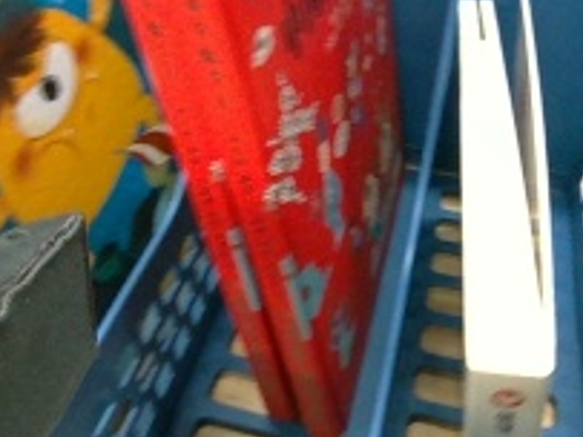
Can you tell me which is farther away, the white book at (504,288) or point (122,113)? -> point (122,113)
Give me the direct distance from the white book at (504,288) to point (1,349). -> 4.1 inches
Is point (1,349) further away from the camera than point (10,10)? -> no
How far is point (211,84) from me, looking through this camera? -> 5.5 inches
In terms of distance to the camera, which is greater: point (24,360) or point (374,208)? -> point (374,208)
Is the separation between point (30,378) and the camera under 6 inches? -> yes
